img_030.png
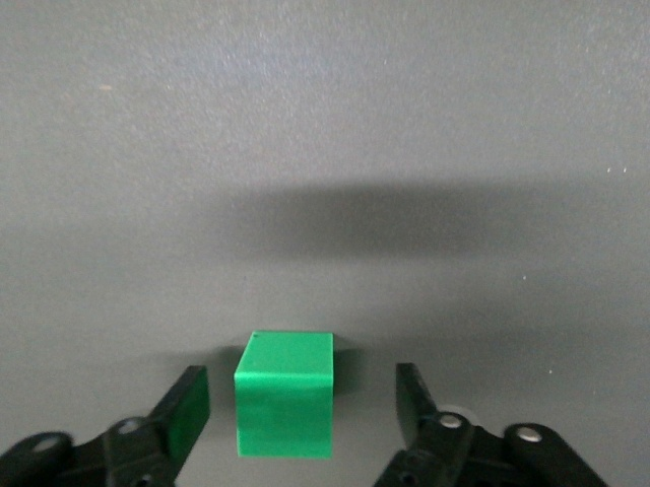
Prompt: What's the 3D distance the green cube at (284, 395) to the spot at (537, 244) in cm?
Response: 11.5 centimetres.

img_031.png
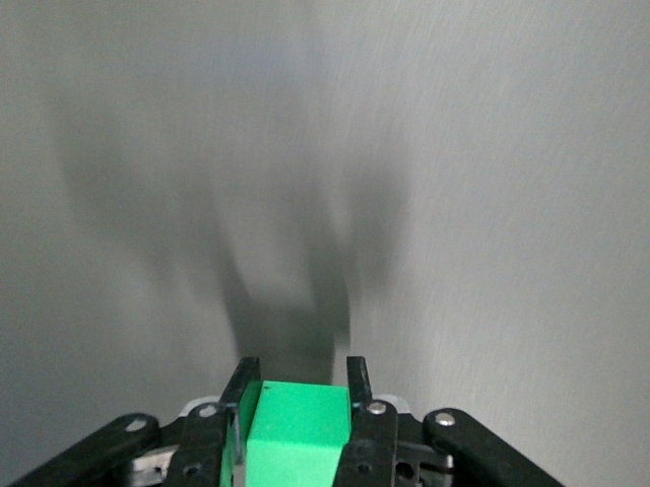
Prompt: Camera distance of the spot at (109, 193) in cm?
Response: 16.4 centimetres.

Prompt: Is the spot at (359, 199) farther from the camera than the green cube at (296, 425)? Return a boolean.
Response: True

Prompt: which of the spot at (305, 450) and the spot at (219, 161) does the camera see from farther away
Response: The spot at (219, 161).

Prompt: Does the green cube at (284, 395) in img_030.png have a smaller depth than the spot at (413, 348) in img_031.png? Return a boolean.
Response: True

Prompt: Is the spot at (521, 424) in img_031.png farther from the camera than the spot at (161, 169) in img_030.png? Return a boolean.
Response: True

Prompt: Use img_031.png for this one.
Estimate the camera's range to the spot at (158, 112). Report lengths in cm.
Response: 15.4 centimetres.

